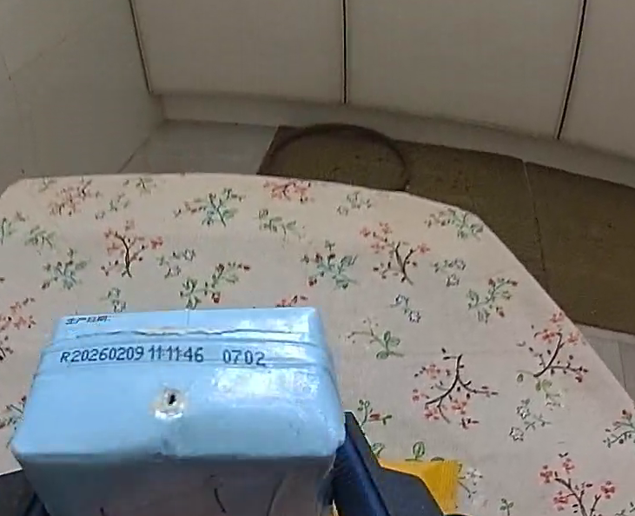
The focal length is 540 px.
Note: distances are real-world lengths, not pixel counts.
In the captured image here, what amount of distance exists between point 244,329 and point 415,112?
0.936m

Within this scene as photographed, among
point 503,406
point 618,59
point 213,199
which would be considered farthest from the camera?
point 618,59

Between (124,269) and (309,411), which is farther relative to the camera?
(124,269)

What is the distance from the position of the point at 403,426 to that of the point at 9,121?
25.97 inches

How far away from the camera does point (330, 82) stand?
37.59 inches

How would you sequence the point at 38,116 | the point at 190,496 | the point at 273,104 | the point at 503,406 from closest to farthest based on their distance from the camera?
the point at 190,496 → the point at 503,406 → the point at 38,116 → the point at 273,104

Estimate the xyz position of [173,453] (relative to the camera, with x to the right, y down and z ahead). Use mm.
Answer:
(-20, 28, 71)

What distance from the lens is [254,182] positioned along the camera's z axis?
0.455m

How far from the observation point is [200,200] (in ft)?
1.432

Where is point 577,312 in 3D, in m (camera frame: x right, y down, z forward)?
(0.391, 0.072, 0.731)

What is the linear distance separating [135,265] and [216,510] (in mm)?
330

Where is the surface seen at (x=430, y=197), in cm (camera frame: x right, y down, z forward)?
(19.7, -10.4, 91.5)

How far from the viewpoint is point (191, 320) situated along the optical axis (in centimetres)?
9.1

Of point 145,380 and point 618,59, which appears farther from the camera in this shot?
point 618,59

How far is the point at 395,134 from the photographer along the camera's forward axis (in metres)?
1.022

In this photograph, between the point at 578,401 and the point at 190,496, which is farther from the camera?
the point at 578,401

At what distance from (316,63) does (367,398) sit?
754mm

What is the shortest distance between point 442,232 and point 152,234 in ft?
0.761

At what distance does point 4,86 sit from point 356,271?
1.872 feet

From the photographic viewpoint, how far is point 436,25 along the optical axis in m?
0.833

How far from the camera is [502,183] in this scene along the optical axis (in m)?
0.954

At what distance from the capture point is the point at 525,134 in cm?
93.5

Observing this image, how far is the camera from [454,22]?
822 mm
